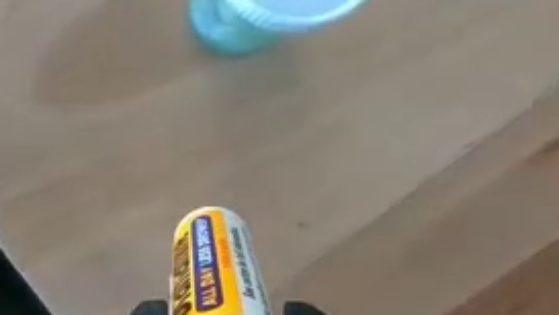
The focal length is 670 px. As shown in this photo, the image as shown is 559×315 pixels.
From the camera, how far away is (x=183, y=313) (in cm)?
10.1

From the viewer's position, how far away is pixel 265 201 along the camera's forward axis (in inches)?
6.30

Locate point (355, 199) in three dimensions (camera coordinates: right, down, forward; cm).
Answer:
(1.7, 1.0, 16.4)

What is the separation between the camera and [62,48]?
150 millimetres

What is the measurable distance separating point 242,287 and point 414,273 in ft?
0.772

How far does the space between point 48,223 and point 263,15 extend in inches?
3.28

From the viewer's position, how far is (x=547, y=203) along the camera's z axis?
33.9 centimetres

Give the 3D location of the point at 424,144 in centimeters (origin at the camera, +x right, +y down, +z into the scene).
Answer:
(3.4, -0.3, 16.7)

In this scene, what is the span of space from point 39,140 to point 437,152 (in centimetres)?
9.5

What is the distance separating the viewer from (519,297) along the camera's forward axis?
0.339 metres

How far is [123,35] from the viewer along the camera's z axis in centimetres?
15.2

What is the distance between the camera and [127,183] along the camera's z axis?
15.4cm

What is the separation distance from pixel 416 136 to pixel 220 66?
50 millimetres

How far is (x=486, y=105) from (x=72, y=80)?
3.87 inches

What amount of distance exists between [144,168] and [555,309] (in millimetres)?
262

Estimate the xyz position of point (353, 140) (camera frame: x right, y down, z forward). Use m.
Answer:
(0.017, -0.004, 0.163)

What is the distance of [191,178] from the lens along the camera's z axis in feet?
0.513

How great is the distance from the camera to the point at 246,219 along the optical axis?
159mm
